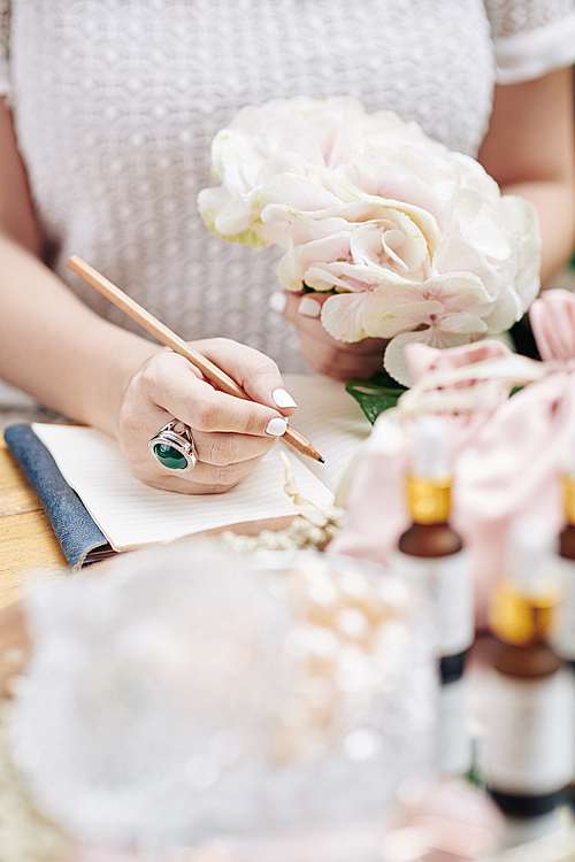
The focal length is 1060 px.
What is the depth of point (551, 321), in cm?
45.0
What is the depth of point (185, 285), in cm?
84.3
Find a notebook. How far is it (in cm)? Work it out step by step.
Position in the image: (202, 513)
Edges: (47, 506), (368, 433)
Apparent size = √((368 - 47)² + (506 - 433)²) = 329 px
Real size ≈ 19.0 cm
Depth = focal length × real size / apparent size = 1060 × 19.0 / 329 = 61.2 cm
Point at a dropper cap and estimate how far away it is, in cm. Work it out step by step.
Position in the image: (527, 586)
Edges: (519, 645), (535, 520)
Apparent size = √((535 - 519)² + (645 - 520)²) = 126 px
Real size ≈ 4.0 cm
Depth = focal length × real size / apparent size = 1060 × 4.0 / 126 = 33.7 cm
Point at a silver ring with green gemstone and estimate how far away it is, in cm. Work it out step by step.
Position in the image: (175, 447)
Edges: (163, 426), (189, 471)
Apparent size = √((189 - 163)² + (471 - 426)²) = 52 px
Real size ≈ 2.8 cm
Depth = focal length × real size / apparent size = 1060 × 2.8 / 52 = 57.1 cm
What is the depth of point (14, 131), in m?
0.84
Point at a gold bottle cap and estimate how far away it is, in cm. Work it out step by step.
Position in the image: (523, 612)
Edges: (490, 623), (561, 597)
Apparent size = √((561 - 490)² + (623 - 597)²) = 76 px
Real size ≈ 2.4 cm
Depth = focal length × real size / apparent size = 1060 × 2.4 / 76 = 33.5 cm
